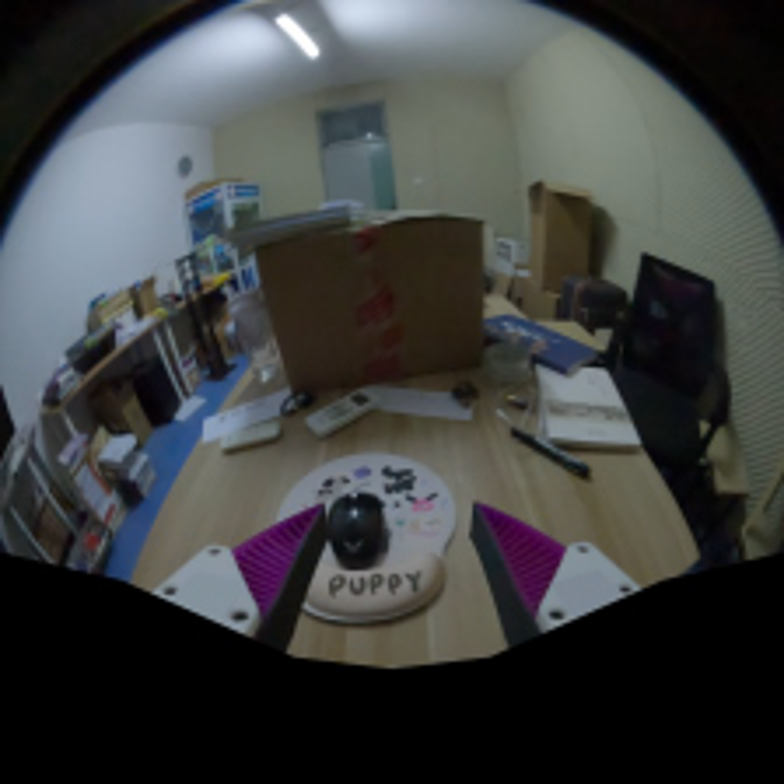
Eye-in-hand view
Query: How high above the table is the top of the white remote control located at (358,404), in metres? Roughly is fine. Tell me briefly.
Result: Its top is 0.02 meters up.
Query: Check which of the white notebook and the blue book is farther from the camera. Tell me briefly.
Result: My answer is the blue book.
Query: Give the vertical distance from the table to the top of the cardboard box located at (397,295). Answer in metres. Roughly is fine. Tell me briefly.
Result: Its top is 0.30 meters up.
